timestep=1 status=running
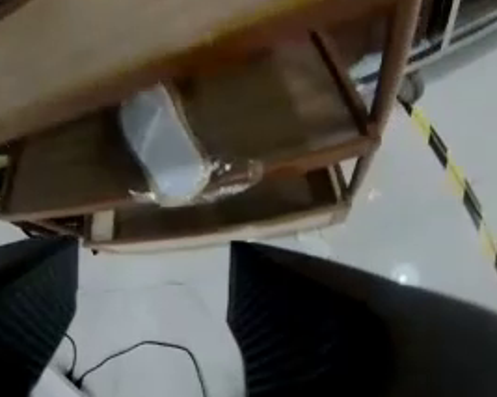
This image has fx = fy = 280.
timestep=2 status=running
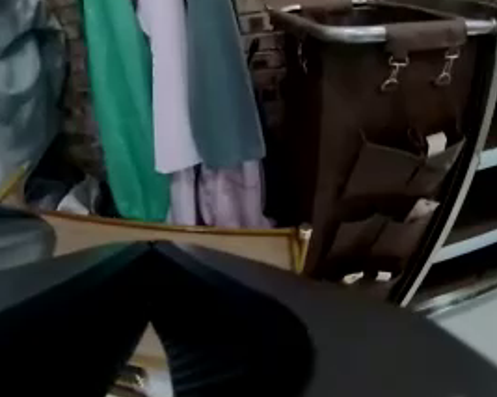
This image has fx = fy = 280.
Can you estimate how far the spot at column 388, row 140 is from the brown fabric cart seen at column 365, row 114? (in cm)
7.2
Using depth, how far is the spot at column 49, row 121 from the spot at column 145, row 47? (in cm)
59.2
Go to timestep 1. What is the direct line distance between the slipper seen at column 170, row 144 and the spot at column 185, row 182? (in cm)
5.3
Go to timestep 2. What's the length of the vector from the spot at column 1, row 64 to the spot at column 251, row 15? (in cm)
77.9
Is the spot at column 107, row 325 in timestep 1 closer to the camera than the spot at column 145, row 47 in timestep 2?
No
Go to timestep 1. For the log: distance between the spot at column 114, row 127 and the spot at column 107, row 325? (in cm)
61.2
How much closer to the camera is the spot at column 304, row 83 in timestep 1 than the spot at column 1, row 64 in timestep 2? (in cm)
12.5
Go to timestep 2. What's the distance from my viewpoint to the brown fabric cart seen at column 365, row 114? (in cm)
47.5
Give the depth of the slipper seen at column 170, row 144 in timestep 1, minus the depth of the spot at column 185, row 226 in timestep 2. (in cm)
-28.1
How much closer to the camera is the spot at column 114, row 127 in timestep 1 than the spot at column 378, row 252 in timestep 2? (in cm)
27.3
